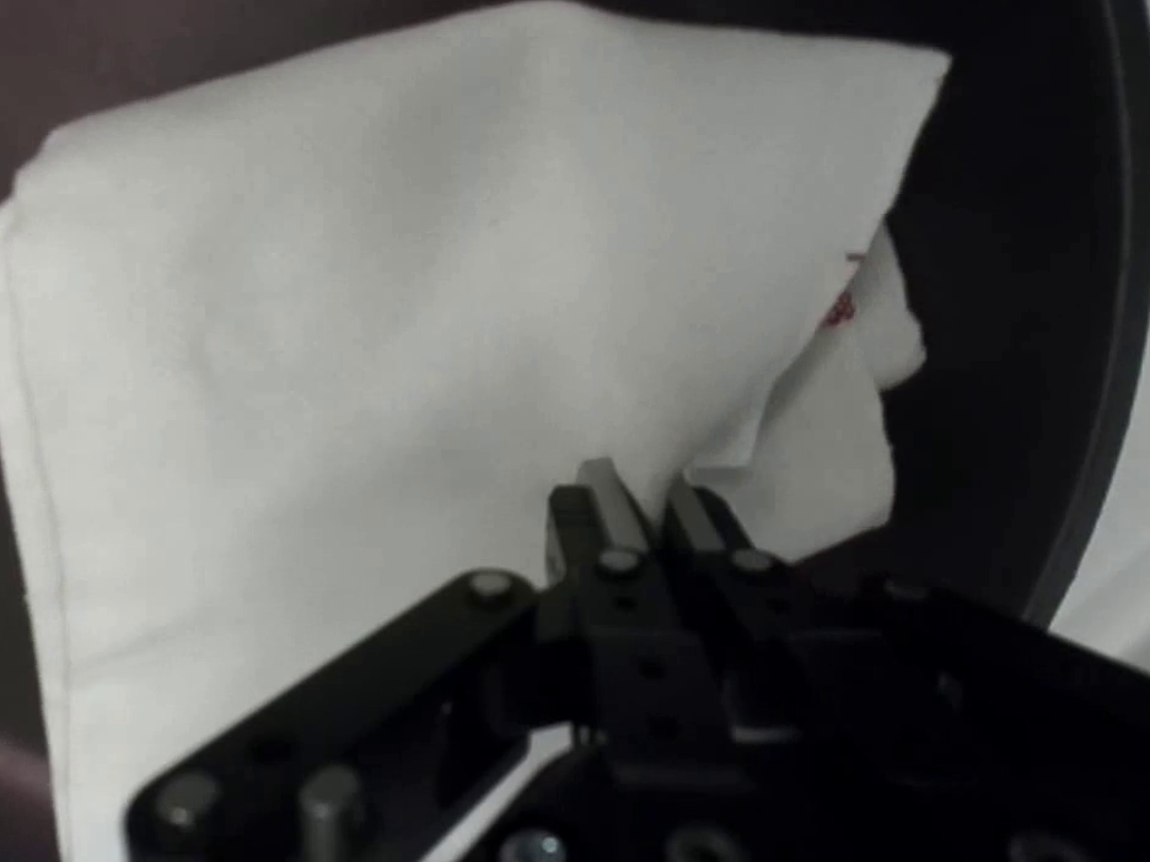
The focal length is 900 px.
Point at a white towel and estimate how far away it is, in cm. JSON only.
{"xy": [441, 262], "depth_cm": 17.8}
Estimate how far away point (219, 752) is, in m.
0.090
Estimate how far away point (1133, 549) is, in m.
0.240
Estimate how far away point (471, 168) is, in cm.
17.5
